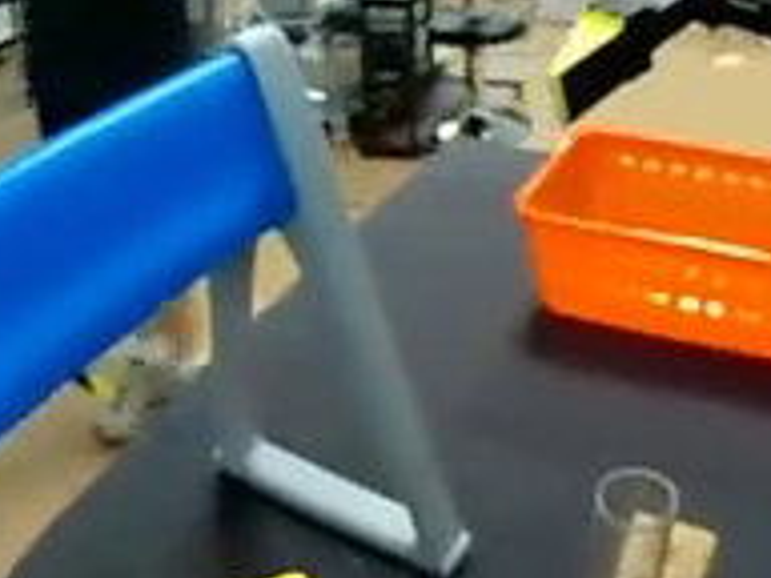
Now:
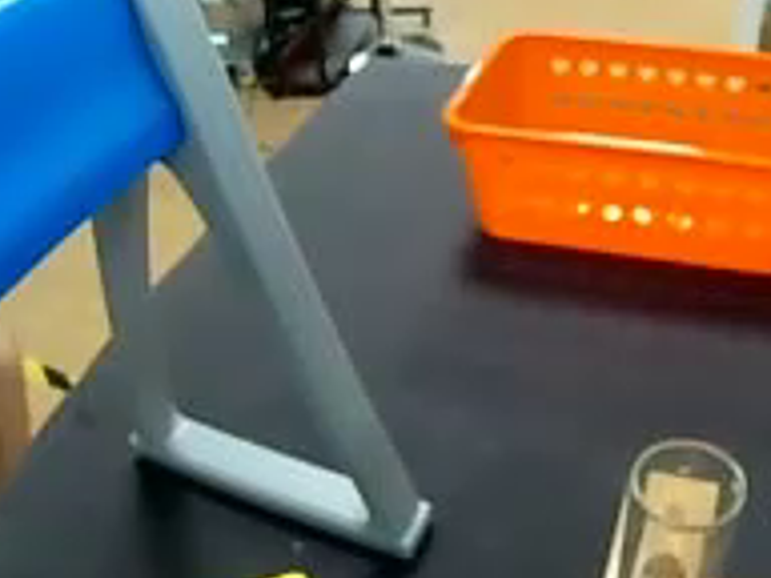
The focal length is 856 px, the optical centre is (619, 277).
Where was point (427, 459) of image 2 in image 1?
[473, 497]
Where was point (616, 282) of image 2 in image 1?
[655, 360]
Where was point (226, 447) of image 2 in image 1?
[297, 469]
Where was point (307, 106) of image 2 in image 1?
[396, 171]
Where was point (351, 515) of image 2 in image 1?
[400, 537]
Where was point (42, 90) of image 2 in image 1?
[184, 163]
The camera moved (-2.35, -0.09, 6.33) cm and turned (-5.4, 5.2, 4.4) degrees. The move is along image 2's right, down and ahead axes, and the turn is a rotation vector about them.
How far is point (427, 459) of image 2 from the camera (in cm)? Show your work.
Same point in image 1: (473, 497)
Lens distortion: too large to triangulate
Estimated depth ~ 40.8 cm
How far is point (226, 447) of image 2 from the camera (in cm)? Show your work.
Same point in image 1: (297, 469)
Lens distortion: too large to triangulate
Estimated depth ~ 38.3 cm
